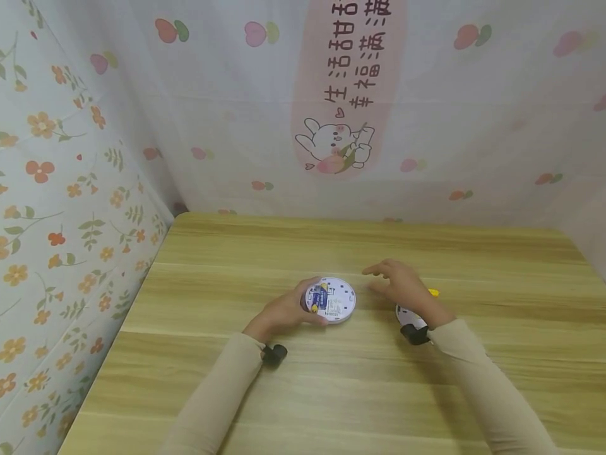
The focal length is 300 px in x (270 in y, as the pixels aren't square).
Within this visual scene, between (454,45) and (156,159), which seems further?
(156,159)

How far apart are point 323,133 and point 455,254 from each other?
0.425m

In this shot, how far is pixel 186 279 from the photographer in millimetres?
626

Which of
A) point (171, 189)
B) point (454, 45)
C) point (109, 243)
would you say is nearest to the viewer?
point (454, 45)

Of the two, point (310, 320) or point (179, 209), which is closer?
point (310, 320)

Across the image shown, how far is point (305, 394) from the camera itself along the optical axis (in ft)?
1.597

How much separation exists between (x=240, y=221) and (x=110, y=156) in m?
0.329

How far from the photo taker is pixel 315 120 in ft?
1.744

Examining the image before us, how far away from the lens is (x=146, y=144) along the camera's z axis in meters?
0.631

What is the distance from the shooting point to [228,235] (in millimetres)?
723

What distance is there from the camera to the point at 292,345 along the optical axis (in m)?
0.551

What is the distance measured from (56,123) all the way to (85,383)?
483 mm

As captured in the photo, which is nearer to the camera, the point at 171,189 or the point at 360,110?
the point at 360,110

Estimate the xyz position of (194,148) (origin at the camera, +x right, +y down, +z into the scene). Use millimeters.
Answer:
(-224, -180, 607)

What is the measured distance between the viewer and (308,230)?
743 mm

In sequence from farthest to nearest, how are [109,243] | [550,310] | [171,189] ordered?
[171,189], [550,310], [109,243]

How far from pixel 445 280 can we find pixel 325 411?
37.6cm

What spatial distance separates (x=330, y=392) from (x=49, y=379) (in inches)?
17.27

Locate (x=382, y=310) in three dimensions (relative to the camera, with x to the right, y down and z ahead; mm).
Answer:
(158, 183, 594)

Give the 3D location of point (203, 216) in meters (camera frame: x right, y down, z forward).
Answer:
(-0.259, -0.032, 0.762)

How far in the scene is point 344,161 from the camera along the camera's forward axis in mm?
599

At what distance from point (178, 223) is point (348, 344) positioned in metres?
0.508

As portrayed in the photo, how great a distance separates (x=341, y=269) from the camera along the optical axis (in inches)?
25.73
